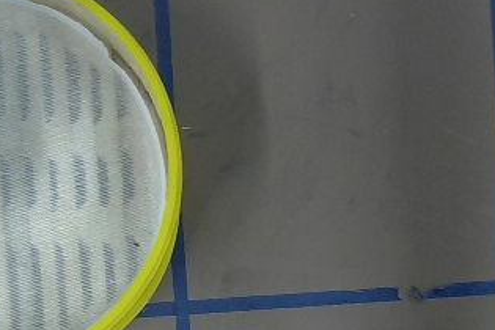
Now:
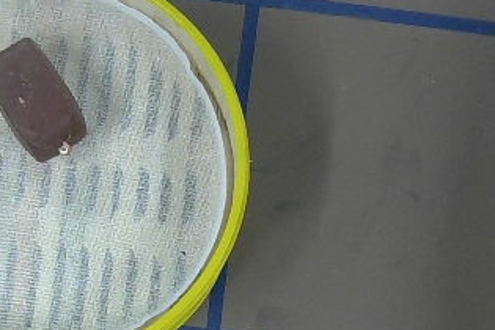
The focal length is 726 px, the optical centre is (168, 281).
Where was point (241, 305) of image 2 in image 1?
[204, 273]
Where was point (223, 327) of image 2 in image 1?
[191, 297]
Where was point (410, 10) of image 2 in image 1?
out of view
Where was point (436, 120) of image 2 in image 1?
[363, 53]
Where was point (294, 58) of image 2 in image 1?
[212, 17]
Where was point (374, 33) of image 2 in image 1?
out of view
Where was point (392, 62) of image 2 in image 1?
[309, 3]
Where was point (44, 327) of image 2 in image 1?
out of view
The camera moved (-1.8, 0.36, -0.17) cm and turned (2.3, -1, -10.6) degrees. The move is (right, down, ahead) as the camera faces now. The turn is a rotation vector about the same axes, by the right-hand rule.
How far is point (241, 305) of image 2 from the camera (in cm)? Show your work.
Match in image 1: (204, 273)
Lens distortion: small
Without the rotation = (204, 273) rotated by (-2.3, 1, 10.6) degrees = (215, 310)
Disparity in x = 215 - 241 = -26 px
Pixels from centre = 215 - 168 = 47 px
Depth = (focal length × move right - pixels from centre × move ahead) / disparity = (726 × (-1.8) - 47 × (-0.17)) / (-26) = (-1306.8 - (-7.99)) / (-26) = -1298.81 / (-26) = 50.0 cm
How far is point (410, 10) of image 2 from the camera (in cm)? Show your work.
Match in image 1: out of view, so can't triangulate
Depth by eye ≈ 50.8 cm
